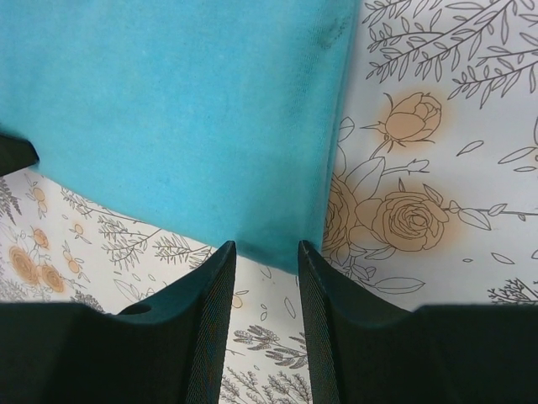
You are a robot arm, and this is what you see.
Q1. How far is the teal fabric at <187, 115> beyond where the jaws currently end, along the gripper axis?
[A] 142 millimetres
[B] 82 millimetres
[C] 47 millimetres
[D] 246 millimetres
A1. [C]

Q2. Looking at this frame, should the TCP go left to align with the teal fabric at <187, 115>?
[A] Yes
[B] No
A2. [A]

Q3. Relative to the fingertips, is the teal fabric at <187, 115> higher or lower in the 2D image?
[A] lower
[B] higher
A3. [B]

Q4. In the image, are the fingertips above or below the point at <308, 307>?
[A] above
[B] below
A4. [A]

